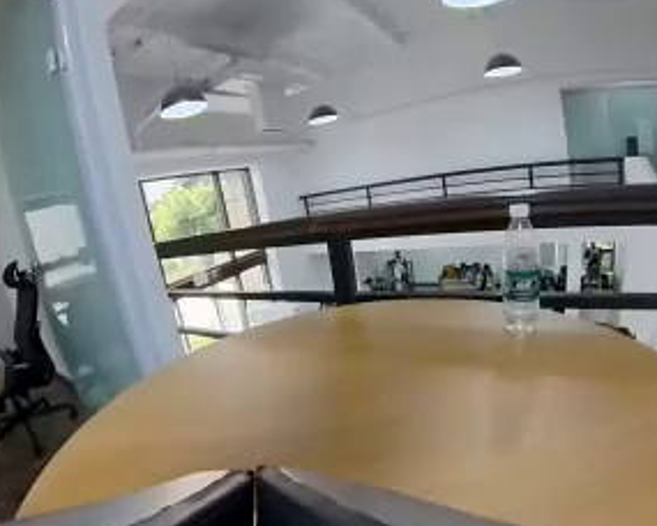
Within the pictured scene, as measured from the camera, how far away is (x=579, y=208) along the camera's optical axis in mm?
658

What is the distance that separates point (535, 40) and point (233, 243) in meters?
6.30

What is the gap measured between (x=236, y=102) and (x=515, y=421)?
5.01 metres

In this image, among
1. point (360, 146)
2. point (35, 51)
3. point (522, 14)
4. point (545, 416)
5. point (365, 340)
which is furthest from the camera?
point (360, 146)

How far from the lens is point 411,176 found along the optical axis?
6.54m

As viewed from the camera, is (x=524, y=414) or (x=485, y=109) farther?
(x=485, y=109)

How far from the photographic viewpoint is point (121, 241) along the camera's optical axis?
3.612ft

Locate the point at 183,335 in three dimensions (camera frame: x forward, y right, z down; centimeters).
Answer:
(139.4, -62.6, 31.4)

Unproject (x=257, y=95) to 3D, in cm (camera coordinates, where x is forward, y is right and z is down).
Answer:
(421.0, -85.5, -216.3)

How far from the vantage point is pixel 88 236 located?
43.93 inches

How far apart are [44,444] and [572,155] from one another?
7384 mm

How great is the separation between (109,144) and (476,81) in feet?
20.17

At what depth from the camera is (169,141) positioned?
14.725ft

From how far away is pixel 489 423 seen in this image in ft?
1.36

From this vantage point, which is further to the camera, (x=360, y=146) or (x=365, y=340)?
(x=360, y=146)

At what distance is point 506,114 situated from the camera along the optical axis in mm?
5530

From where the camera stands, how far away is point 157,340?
120.2 centimetres

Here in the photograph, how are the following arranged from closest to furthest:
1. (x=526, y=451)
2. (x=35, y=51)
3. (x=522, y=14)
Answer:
(x=526, y=451)
(x=35, y=51)
(x=522, y=14)

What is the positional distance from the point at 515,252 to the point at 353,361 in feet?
1.16

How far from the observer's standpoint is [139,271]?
1158 mm

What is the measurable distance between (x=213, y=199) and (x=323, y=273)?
99.56 inches

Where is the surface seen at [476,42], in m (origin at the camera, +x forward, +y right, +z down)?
(5.304, 2.549, -3.647)

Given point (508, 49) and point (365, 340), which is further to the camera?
point (508, 49)
